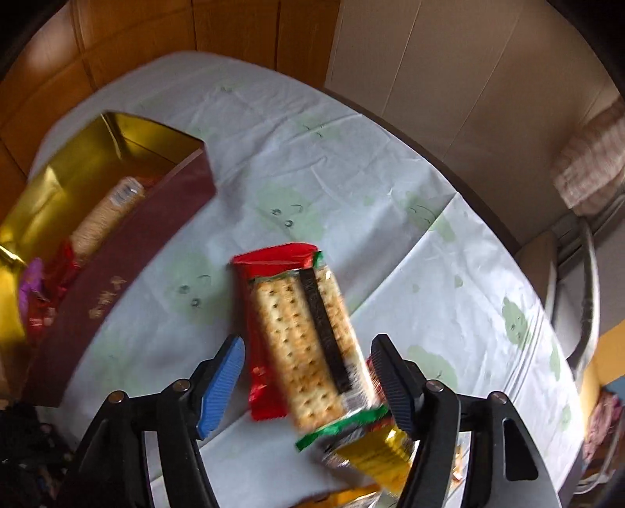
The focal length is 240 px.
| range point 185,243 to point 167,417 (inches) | 6 |
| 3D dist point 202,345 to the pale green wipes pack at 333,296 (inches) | no pale green wipes pack in view |
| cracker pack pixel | 308,343 |
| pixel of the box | 129,250 |
